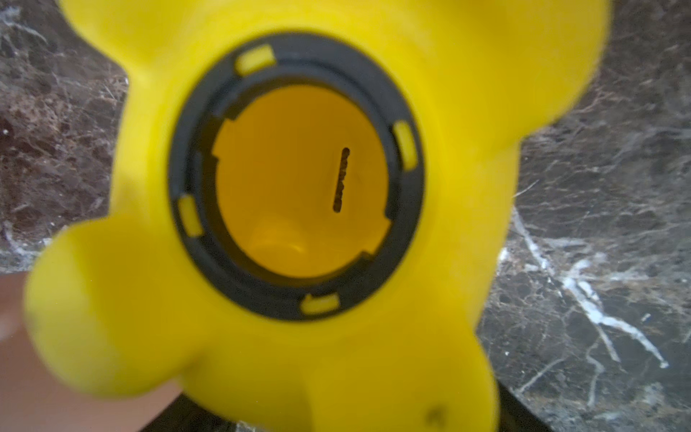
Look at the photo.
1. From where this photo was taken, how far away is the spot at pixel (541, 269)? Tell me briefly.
I'd estimate 13.4cm.
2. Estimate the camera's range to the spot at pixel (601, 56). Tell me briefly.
Roughly 10.5cm.
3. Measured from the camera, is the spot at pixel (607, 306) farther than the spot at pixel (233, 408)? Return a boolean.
True
